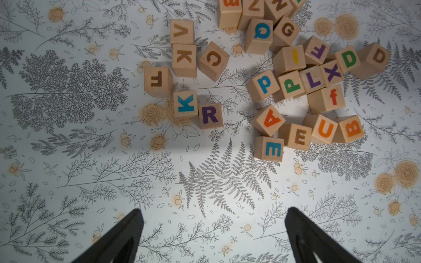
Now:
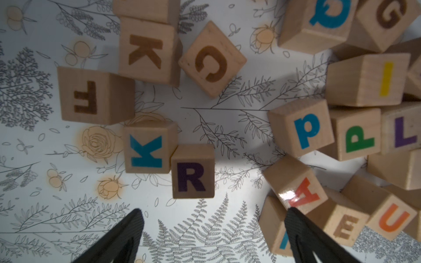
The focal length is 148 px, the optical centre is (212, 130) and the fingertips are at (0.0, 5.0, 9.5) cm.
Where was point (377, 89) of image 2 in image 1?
[293, 61]
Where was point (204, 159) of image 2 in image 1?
[215, 104]
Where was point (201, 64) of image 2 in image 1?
[209, 59]
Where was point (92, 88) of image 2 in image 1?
[160, 74]
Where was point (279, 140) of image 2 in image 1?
[254, 97]
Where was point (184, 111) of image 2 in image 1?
[200, 90]
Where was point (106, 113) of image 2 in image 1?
[166, 85]
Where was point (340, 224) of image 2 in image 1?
[296, 135]
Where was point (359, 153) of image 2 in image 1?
[294, 93]
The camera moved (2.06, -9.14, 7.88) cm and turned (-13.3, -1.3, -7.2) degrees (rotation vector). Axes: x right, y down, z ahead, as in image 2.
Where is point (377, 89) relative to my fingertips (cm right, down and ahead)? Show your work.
Match in image 1: (293, 61)
Lens distortion: small, but non-square pixels can throw off triangulation
Estimated depth ~ 9.4 cm
Right of the camera = (x - centre x) * depth / focal length = (377 - 212) * 9.4 / 148 = 10.5 cm
Down from the camera = (y - centre y) * depth / focal length = (89 - 130) * 9.4 / 148 = -2.6 cm
From the fingertips = (right, down, depth) - fingertips = (10.5, -2.6, 9.4) - (0.0, 5.0, 9.5) = (10.5, -7.6, -0.1) cm
Between the fingers? no
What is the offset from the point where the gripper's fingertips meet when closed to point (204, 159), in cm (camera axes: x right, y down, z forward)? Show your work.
Match in image 1: (215, 104)
Lens distortion: small
Without the rotation = (215, 104) rotated by (13.3, 1.3, 7.2) degrees = (224, 67)
Disparity in y = 67 - 159 = -92 px
Pixels from centre = 67 - 130 = -63 px
Depth = (focal length * move down - pixels from centre * move ahead) / disparity = (148 * (-9.14) - (-63) * 7.88) / (-92) = (-1352.72 - (-496.44)) / (-92) = -856.28 / (-92) = 9.3 cm
Right of the camera = (x - centre x) * depth / focal length = (204 - 212) * 9.3 / 148 = -0.5 cm
Down from the camera = (y - centre y) * depth / focal length = (159 - 130) * 9.3 / 148 = 1.8 cm
From the fingertips = (right, down, depth) - fingertips = (-0.5, 1.8, 9.3) - (0.0, 5.0, 9.5) = (-0.5, -3.2, -0.2) cm
Between the fingers? no
